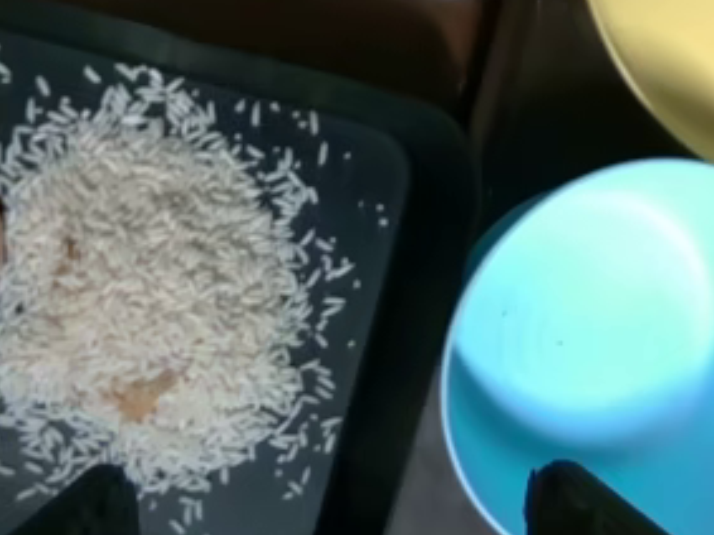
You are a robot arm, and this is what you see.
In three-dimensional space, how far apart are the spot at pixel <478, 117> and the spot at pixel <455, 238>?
4.7 centimeters
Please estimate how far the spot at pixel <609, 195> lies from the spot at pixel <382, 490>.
11.6 centimeters
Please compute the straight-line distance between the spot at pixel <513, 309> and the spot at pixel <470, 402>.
3.3 centimeters
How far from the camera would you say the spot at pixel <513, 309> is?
26.7 centimeters
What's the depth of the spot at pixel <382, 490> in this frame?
25.7 centimeters
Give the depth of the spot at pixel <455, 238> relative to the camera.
23.2 centimeters
